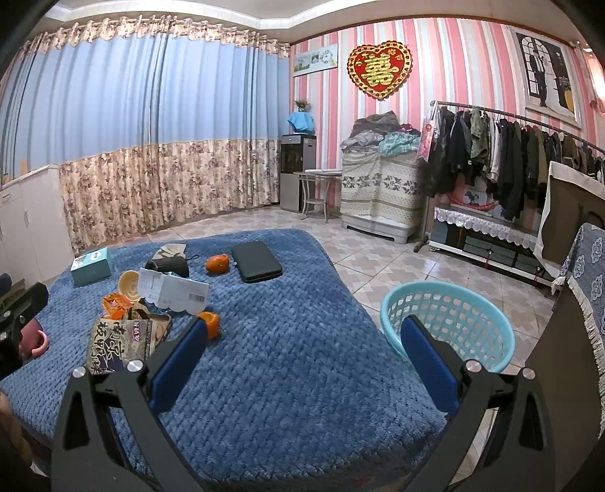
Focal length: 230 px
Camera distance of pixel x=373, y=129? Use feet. 6.3
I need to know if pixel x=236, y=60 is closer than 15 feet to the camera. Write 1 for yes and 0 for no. 1
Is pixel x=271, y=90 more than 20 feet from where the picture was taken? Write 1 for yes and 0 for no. 0
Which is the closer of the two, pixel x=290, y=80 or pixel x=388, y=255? pixel x=388, y=255
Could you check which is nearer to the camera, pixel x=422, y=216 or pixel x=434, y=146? pixel x=434, y=146
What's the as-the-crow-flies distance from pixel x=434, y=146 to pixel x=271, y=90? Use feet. 7.6
